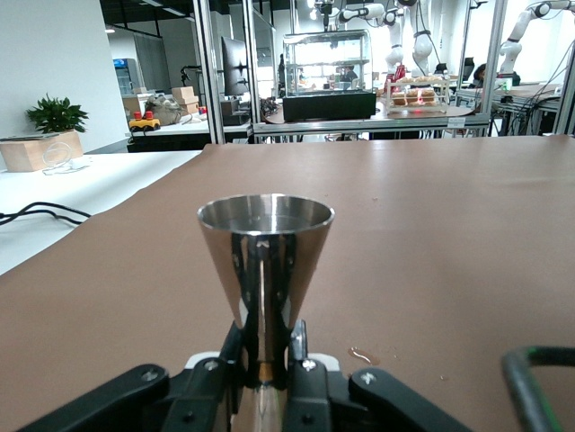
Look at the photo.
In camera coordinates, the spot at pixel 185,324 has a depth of 350 mm.
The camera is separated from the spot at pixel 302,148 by 1171 mm.
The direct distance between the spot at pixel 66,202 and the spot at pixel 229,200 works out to 816 mm.
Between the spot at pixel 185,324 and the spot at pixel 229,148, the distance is 938 mm.
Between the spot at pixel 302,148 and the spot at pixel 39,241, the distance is 800 mm.
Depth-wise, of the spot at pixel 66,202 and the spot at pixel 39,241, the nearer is the spot at pixel 39,241.
